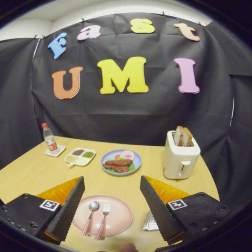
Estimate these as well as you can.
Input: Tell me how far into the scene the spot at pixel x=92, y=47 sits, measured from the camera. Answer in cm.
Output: That's 63.7 cm.
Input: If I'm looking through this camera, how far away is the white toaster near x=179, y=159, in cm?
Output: 35.1 cm, roughly.
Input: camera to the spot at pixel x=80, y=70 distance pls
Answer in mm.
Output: 717 mm from the camera.
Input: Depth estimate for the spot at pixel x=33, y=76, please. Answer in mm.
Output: The camera is 759 mm from the spot at pixel x=33, y=76.
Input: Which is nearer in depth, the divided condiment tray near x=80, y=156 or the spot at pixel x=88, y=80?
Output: Going with the divided condiment tray near x=80, y=156.
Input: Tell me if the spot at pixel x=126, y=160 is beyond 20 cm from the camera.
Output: Yes.
